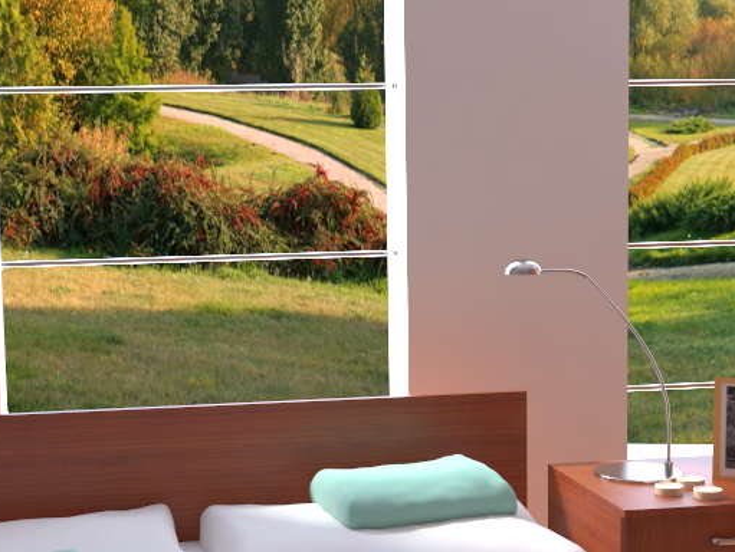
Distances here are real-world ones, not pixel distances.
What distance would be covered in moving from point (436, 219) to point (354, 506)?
0.84m

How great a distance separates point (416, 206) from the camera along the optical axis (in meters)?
2.82

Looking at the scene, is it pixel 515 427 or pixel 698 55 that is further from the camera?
pixel 698 55

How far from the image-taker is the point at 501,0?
2.83 metres

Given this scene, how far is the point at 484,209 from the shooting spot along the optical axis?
286 cm

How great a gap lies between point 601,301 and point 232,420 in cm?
93

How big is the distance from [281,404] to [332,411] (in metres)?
0.11

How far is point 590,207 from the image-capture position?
2.91 metres

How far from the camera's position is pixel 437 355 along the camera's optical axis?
2.86m

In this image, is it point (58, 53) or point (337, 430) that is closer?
point (337, 430)

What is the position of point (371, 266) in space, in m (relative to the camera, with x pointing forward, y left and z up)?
(4.93, -0.01, 0.04)

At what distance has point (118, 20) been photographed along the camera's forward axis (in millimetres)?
4685

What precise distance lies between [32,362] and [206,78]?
125cm

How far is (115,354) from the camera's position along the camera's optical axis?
4.76 metres

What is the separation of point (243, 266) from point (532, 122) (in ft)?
7.14

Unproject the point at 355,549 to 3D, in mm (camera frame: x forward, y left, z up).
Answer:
(2081, 19, -449)

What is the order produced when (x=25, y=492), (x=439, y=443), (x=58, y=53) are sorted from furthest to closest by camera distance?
(x=58, y=53) → (x=439, y=443) → (x=25, y=492)

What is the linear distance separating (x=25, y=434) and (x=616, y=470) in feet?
3.75

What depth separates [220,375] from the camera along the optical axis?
16.0 feet

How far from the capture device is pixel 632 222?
4942mm

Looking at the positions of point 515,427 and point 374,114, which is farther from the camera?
point 374,114

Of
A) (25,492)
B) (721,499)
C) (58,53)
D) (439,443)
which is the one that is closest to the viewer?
(721,499)

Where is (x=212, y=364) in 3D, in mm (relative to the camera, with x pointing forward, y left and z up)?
(4854, 596, -339)
